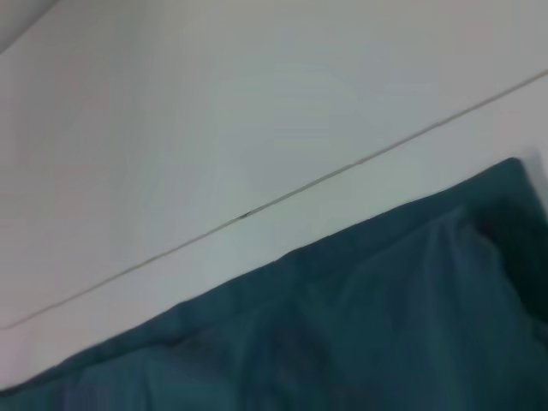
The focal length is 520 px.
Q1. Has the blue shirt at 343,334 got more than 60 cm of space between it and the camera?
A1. No

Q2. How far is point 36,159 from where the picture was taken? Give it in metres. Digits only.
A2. 0.692

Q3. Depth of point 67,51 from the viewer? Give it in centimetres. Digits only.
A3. 78.5

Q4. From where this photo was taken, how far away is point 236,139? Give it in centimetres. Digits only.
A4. 45.2

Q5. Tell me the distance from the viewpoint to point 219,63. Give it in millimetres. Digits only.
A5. 518

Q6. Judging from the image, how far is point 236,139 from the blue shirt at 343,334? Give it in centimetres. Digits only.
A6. 20.9

